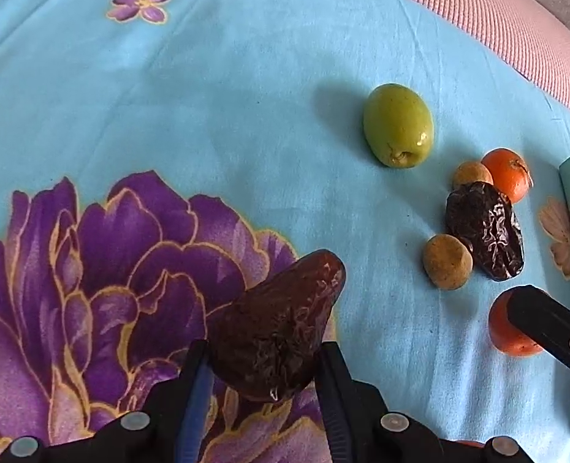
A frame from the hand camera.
farther from lens, the spot at pixel column 94, row 109 or the spot at pixel column 516, row 151: The spot at pixel column 516, row 151
depth gap the spot at pixel column 281, row 10 vs the spot at pixel column 398, row 405: 0.09 m
the spot at pixel column 421, row 387 camera distance: 0.15 m
